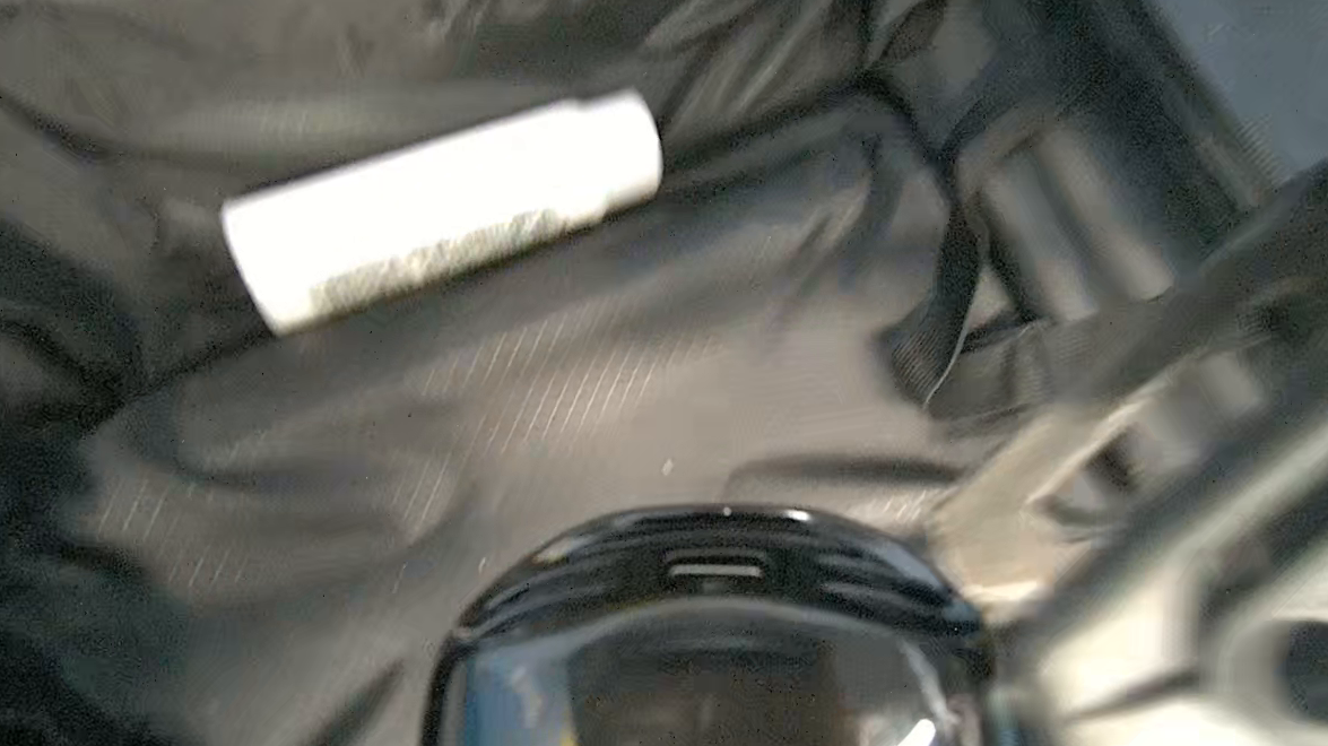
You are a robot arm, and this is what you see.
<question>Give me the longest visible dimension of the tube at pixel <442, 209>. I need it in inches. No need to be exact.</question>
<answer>approx. 5 inches</answer>
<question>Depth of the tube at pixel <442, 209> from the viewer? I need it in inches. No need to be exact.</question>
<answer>approx. 10 inches</answer>
